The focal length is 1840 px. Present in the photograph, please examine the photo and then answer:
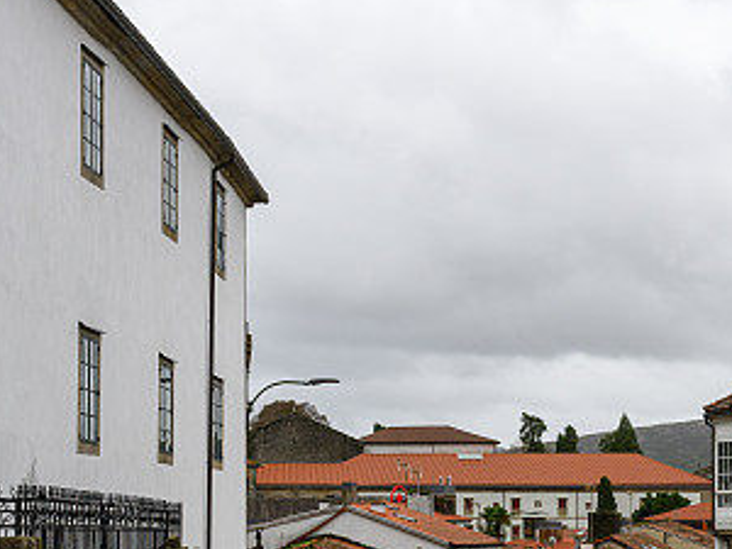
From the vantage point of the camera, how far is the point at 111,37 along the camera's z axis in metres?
27.2

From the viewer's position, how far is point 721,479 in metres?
58.5

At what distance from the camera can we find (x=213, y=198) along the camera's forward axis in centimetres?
3504

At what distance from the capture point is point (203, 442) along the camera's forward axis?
3405cm

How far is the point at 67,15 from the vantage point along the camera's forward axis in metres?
25.2

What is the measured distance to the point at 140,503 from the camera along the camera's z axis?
19.8 metres

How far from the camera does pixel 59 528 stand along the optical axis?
639 inches

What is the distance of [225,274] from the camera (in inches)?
1435
